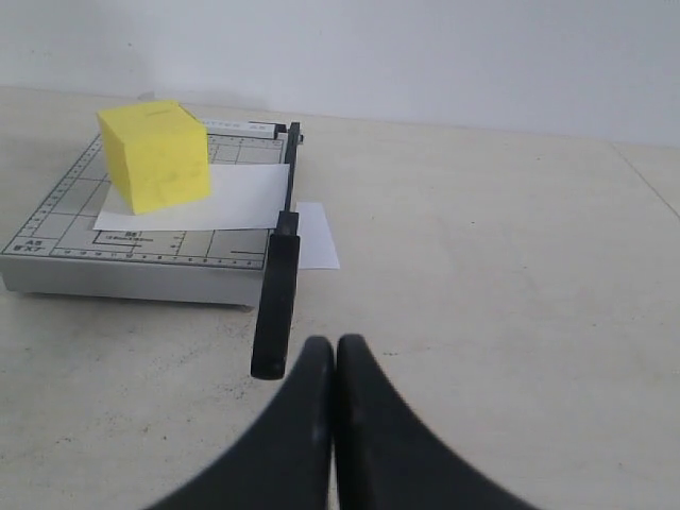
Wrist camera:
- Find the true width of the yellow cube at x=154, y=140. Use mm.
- Around 80 mm, I'd say.
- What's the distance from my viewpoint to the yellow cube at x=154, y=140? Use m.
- Roughly 0.374 m from the viewpoint.
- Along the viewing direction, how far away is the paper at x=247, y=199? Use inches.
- It's roughly 17.0 in from the lens.
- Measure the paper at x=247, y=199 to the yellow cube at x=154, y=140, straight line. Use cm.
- They're about 8.8 cm apart.
